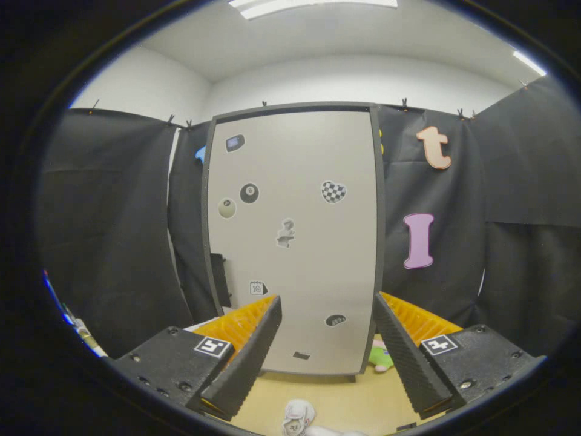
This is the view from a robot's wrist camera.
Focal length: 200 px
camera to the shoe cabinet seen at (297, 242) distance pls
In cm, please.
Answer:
38.1
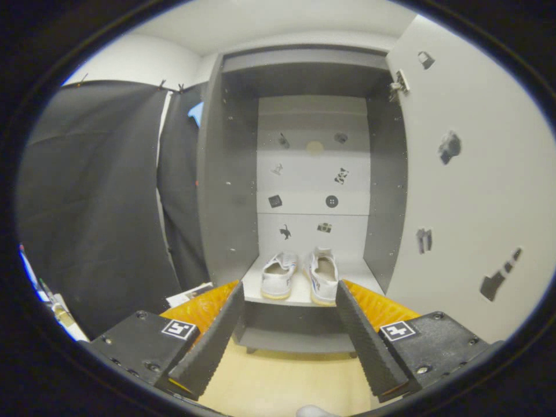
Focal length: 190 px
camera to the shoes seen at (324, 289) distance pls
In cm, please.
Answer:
34.1
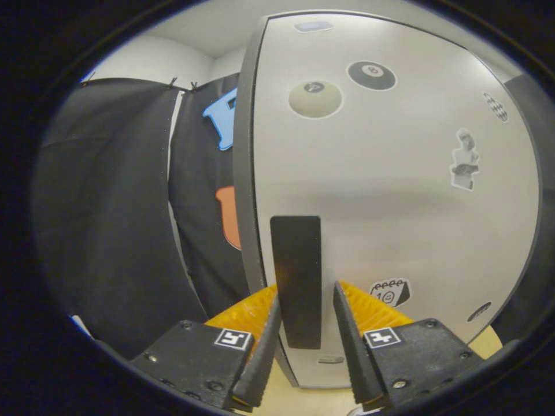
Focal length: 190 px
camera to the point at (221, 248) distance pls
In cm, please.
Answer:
81.2
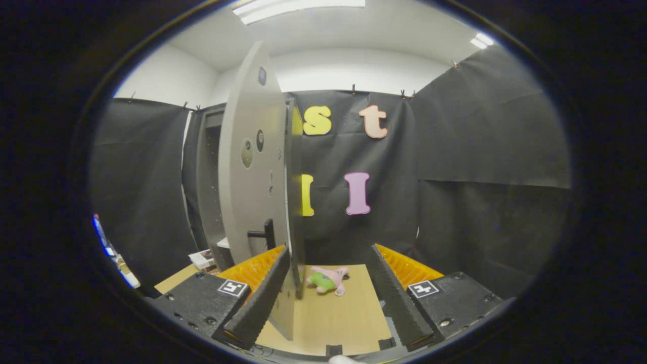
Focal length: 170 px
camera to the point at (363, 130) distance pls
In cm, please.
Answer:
109.1
